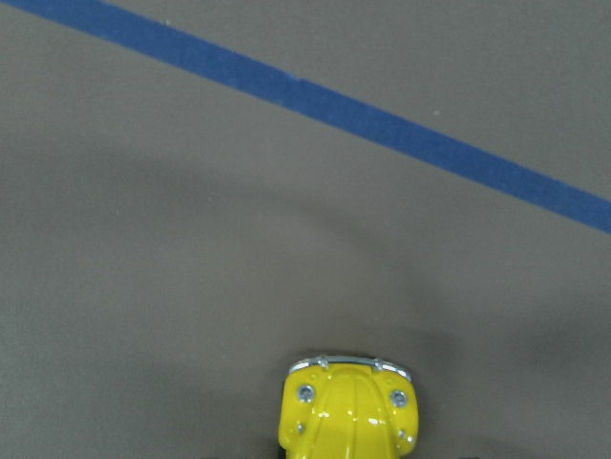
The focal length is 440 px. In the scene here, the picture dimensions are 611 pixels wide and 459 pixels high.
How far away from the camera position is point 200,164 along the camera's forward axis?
14.1 cm

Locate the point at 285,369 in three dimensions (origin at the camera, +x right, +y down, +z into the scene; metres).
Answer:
(-0.007, 0.052, 0.166)

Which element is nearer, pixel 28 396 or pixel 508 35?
pixel 508 35

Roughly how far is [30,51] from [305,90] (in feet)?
0.269

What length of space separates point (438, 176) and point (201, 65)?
8.1 centimetres

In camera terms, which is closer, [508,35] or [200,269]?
[508,35]

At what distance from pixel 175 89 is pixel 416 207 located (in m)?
0.085

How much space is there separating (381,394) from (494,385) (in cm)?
5.0

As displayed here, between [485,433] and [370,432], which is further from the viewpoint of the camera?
[485,433]

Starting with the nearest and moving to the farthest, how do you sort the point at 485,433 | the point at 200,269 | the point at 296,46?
the point at 296,46
the point at 200,269
the point at 485,433

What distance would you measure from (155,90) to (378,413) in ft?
0.408

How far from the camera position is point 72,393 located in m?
0.167

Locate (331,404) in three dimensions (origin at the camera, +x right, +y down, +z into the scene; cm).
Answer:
(0.9, 5.7, 14.7)

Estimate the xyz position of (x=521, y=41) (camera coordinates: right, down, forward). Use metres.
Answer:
(0.064, -0.056, 0.132)

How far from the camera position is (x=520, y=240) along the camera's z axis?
15.2cm

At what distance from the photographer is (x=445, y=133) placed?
140 millimetres

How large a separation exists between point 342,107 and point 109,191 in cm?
7.9

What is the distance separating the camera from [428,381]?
0.169 meters

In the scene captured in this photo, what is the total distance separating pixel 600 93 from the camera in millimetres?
137

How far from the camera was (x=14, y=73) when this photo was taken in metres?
0.131

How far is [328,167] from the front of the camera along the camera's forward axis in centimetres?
14.2

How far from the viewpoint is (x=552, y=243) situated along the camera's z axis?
15.2 centimetres

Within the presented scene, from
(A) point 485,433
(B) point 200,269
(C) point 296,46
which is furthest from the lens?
(A) point 485,433
